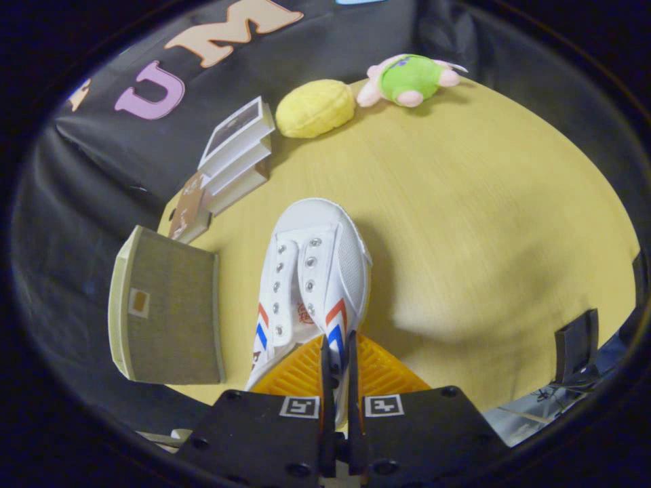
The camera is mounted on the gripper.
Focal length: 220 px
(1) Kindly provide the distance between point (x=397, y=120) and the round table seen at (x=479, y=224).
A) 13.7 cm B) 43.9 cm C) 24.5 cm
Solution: C
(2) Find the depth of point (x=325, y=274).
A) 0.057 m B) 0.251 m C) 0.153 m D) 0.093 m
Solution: C
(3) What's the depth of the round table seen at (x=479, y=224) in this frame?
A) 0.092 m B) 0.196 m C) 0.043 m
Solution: B
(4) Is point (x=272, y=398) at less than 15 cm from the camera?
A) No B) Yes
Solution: B
